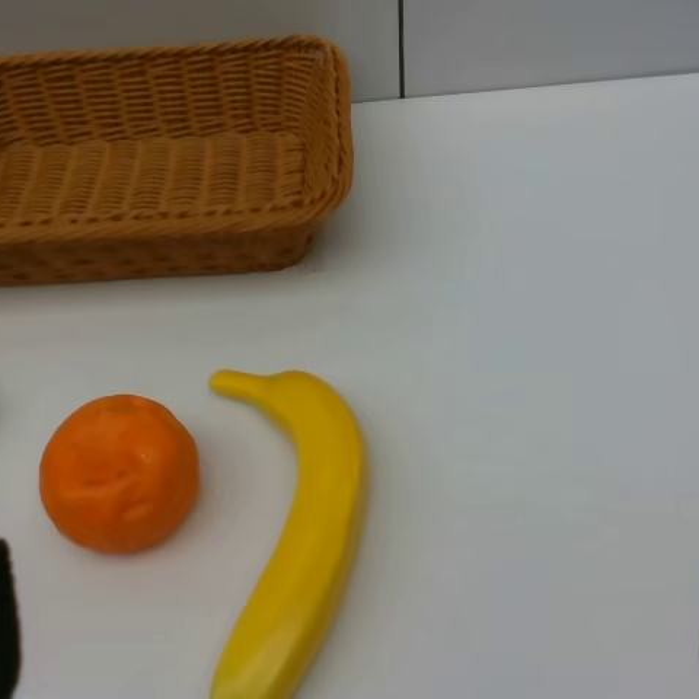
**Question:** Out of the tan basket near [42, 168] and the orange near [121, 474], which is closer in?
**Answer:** the orange

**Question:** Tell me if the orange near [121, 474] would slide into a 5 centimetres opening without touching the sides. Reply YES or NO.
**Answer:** NO

